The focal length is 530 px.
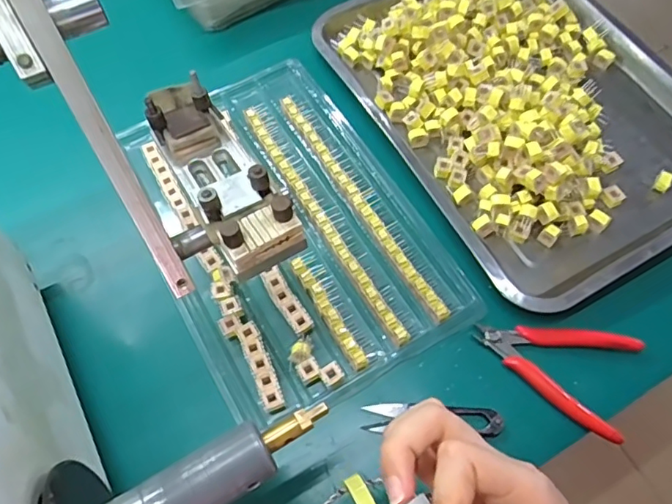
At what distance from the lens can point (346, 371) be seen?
409 millimetres

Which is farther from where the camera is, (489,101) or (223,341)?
(489,101)

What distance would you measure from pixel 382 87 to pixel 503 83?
11.3 centimetres

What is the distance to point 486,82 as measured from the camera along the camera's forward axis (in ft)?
1.583

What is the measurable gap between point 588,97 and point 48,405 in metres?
0.501

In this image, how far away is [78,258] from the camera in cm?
46.4

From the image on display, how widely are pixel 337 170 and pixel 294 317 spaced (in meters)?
0.142

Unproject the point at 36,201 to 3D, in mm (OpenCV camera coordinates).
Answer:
(-261, -44, 470)

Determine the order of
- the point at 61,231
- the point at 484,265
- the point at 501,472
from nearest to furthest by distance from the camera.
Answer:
the point at 501,472 < the point at 484,265 < the point at 61,231

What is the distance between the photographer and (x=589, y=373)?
0.411 metres

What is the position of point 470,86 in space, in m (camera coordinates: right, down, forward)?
(0.124, -0.151, 0.487)

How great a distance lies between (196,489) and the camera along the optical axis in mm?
261

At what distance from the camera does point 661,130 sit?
20.00 inches

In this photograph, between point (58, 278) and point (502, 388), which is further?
point (58, 278)

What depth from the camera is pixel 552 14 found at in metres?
0.540

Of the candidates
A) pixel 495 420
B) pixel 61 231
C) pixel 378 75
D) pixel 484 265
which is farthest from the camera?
pixel 378 75

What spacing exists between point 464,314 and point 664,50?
1.491 meters

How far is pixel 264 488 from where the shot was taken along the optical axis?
1.219ft

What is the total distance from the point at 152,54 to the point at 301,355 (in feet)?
1.286

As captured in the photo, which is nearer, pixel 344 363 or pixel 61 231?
pixel 344 363

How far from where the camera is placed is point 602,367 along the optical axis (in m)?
0.412

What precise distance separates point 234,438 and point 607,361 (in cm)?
29.7

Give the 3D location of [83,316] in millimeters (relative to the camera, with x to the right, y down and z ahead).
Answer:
(-207, 53, 442)
